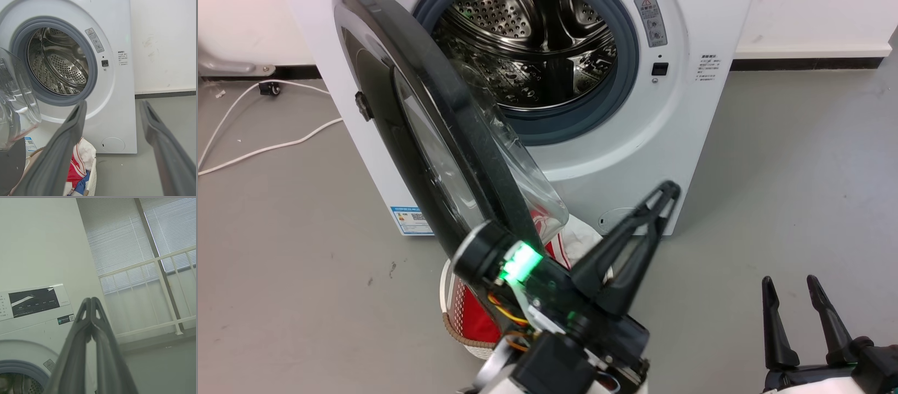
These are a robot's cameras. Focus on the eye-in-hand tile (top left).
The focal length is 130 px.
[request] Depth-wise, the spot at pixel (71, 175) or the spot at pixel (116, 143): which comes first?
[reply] The spot at pixel (71, 175)
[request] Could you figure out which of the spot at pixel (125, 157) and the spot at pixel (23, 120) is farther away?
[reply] The spot at pixel (125, 157)
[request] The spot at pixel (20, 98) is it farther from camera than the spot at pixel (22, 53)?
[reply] Nope
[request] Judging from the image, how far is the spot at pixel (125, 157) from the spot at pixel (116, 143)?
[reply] 0.109 m
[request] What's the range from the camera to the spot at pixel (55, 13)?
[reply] 0.429 m
